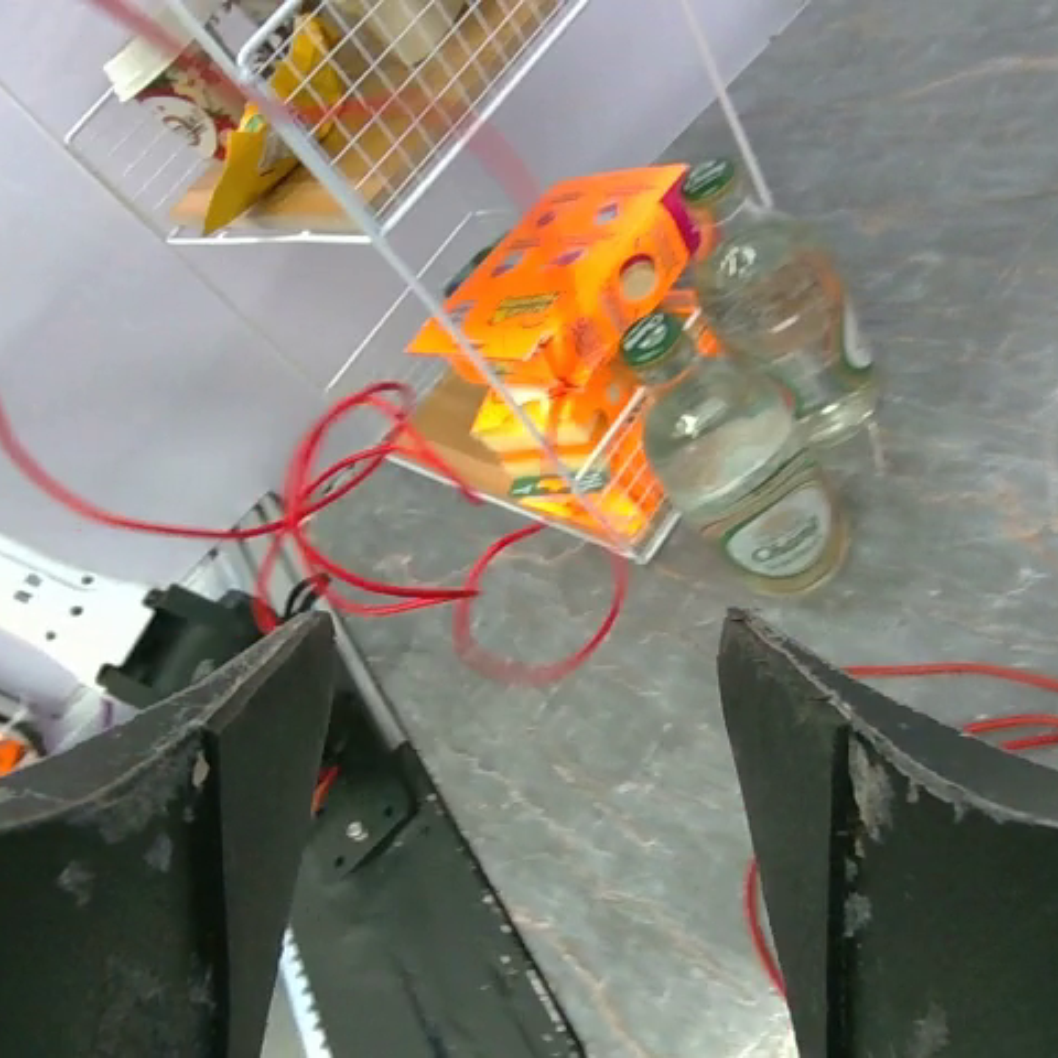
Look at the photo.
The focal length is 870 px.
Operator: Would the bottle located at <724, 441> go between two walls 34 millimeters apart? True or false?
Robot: false
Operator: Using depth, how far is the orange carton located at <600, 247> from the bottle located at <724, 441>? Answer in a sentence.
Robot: The estimated distance from the bottle located at <724, 441> to the orange carton located at <600, 247> is 141 millimeters.
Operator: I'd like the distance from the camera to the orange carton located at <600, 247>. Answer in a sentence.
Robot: Relative to the camera, the orange carton located at <600, 247> sits at a depth of 435 millimeters.
